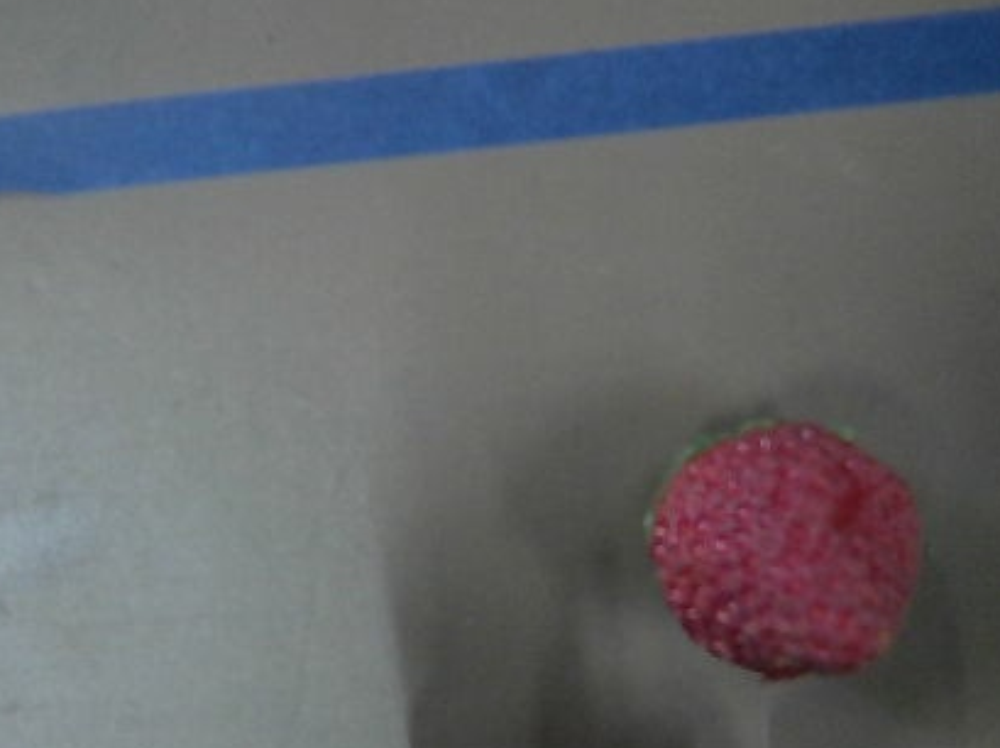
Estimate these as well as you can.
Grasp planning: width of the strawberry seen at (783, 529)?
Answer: Approximately 3.1 centimeters.
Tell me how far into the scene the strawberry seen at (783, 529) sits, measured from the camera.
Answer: Estimated at 12.7 centimeters.
